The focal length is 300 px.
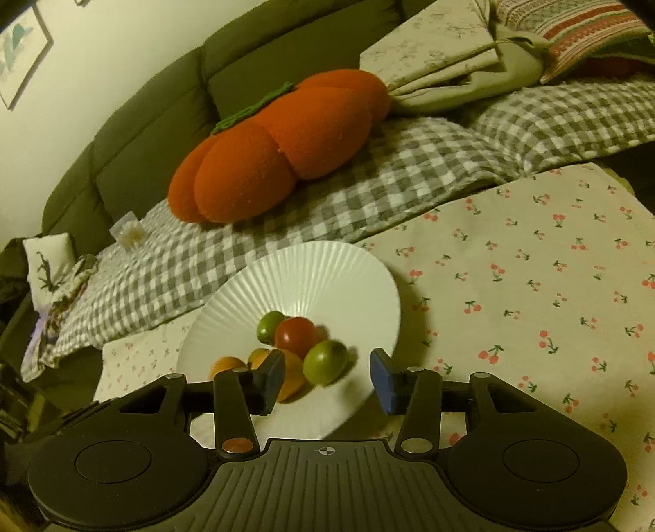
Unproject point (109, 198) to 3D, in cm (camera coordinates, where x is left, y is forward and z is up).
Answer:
(81.3, 89.3, 31.4)

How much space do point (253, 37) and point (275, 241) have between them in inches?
27.55

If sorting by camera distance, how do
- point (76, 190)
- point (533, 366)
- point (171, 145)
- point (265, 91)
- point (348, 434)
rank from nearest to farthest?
1. point (533, 366)
2. point (348, 434)
3. point (265, 91)
4. point (171, 145)
5. point (76, 190)

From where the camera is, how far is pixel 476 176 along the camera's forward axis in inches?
10.48

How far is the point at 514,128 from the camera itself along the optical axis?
30.3 centimetres

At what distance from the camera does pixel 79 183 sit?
34.78 inches

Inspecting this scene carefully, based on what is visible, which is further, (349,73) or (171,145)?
(171,145)

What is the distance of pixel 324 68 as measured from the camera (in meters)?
0.633

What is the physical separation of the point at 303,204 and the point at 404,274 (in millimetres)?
159

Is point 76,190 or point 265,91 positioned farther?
point 76,190

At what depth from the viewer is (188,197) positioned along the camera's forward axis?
362 mm

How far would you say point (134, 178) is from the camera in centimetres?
83.9

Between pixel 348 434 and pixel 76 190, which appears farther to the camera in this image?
pixel 76 190

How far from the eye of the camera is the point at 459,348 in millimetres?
202

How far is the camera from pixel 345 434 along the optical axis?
0.194 metres

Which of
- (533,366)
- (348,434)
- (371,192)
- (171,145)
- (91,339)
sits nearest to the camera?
(533,366)

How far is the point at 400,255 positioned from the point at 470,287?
0.080m

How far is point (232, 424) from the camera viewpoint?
0.213 ft

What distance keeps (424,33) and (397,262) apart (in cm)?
45.3

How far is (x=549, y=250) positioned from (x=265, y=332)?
0.260 meters

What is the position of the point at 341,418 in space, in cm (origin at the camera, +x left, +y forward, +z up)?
(-0.8, 16.7, -8.0)

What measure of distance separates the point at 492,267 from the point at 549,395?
0.121m

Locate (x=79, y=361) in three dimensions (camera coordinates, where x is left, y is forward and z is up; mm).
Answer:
(618, 553, -194)
